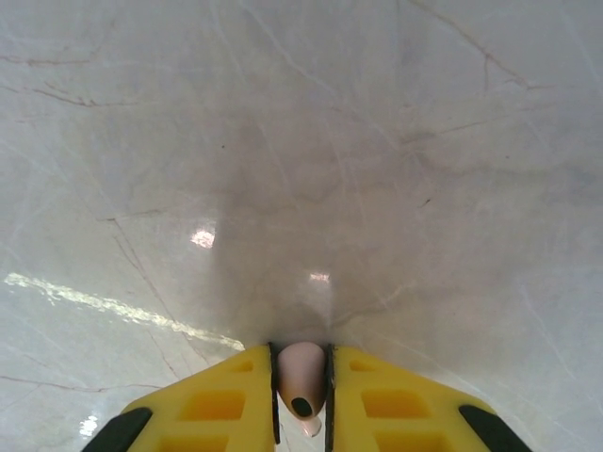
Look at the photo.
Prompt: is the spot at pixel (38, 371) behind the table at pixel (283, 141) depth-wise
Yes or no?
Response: Yes.

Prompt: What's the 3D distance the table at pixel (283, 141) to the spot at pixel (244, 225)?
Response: 19 millimetres.

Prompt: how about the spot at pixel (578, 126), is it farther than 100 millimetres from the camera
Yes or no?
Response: No.

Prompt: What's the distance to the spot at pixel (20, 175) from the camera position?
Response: 74 millimetres.

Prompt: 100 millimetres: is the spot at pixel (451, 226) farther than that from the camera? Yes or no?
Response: No.

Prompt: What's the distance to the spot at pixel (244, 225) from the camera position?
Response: 76 millimetres.

